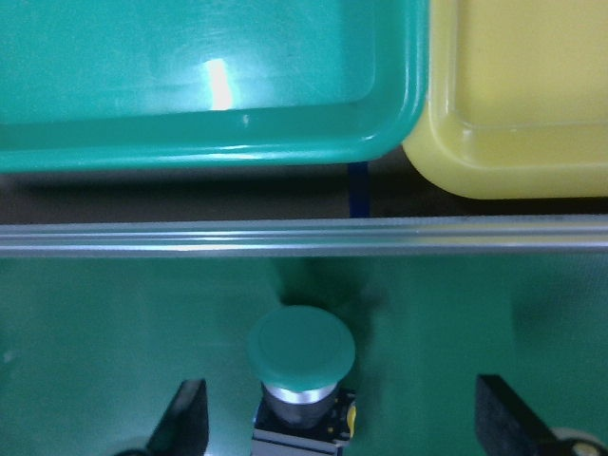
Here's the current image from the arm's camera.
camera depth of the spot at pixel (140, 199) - 24.4 cm
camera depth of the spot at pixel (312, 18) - 18.7 cm
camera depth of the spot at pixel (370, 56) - 18.6 cm
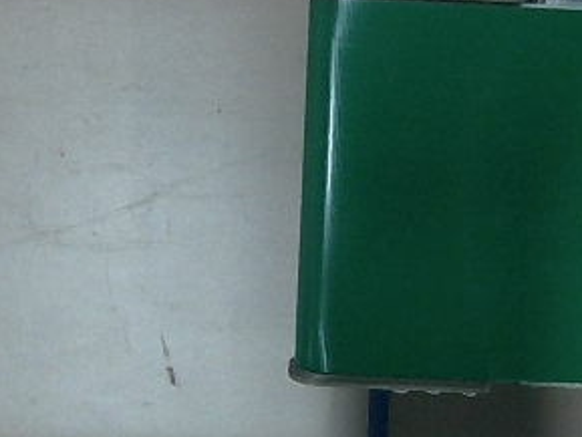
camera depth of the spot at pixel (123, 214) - 44.3 cm
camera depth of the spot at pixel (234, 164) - 43.8 cm
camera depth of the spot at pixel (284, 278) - 44.8 cm
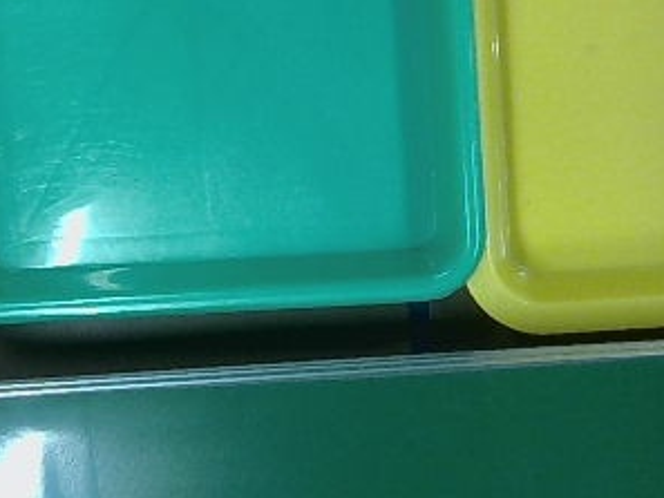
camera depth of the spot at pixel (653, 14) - 46.3 cm
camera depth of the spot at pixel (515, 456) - 42.3 cm
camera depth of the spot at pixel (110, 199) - 48.4 cm
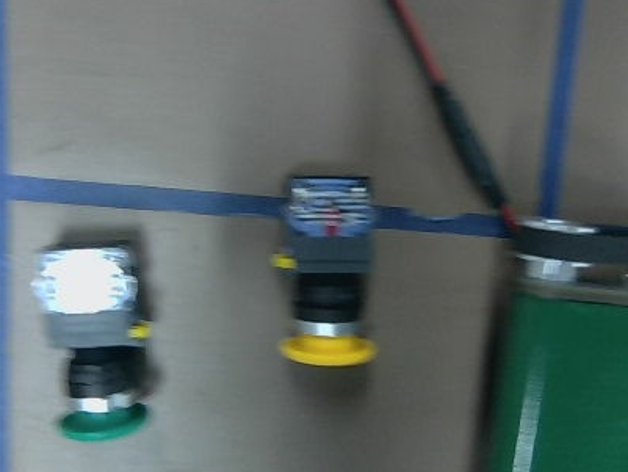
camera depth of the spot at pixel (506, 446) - 27.5 cm
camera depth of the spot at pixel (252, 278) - 32.2 cm
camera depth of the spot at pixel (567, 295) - 26.2 cm
